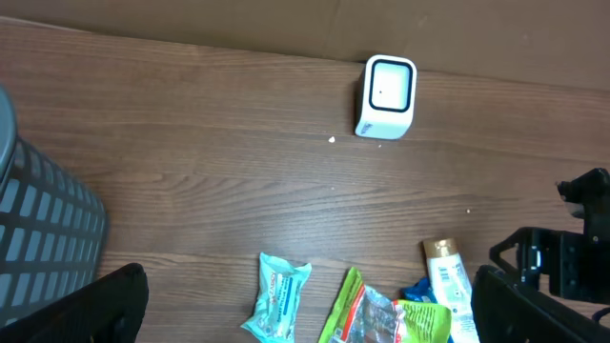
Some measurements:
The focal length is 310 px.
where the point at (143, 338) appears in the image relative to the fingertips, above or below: below
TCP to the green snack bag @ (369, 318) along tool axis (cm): 23.2
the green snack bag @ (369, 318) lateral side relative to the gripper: right
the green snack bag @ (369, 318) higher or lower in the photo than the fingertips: lower
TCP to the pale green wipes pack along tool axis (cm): 25.4
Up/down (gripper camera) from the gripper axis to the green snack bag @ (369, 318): down
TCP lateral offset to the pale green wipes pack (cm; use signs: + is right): -3.3
